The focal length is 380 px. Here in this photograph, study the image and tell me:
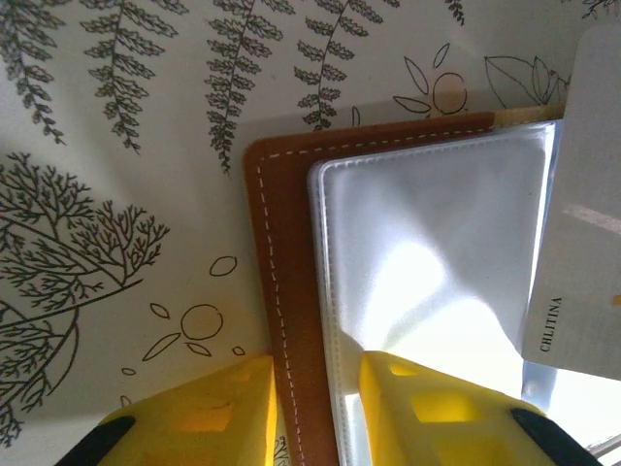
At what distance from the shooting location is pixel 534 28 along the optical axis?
100 mm

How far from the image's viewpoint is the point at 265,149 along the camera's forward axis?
0.080 metres

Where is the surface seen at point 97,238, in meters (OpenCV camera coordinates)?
(-0.043, 0.001, 0.074)

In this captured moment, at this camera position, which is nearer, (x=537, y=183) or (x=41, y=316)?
(x=41, y=316)

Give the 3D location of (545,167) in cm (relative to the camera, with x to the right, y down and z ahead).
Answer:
(6.1, -1.8, 9.9)

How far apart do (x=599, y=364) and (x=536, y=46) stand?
87 mm

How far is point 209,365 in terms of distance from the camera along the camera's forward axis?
88 millimetres

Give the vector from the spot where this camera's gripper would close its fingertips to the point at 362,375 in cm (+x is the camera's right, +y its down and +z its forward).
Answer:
(1.0, 0.1, 0.0)

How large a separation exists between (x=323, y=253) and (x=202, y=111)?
0.130 feet

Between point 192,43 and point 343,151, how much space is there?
0.037m

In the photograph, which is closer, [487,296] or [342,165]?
[342,165]

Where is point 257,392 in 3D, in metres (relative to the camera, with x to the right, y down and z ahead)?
(-0.011, 0.030, 0.072)

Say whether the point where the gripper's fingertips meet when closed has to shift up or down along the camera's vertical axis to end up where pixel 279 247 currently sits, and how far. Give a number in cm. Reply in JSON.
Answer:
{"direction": "up", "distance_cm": 3.1}

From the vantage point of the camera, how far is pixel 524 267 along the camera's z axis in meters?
0.106

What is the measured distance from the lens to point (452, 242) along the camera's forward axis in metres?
0.095

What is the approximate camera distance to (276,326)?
90mm

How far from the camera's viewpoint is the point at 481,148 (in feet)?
0.299

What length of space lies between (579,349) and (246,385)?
3.50 inches

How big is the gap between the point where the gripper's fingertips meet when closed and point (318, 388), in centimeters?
0.7

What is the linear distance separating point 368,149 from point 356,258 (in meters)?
0.025

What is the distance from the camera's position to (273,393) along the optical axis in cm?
8.6

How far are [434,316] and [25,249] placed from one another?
9.3cm

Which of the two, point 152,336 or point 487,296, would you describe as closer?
point 152,336

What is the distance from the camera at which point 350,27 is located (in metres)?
0.083

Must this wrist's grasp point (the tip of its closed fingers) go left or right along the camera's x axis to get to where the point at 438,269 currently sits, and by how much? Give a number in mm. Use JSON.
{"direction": "right", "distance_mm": 30}
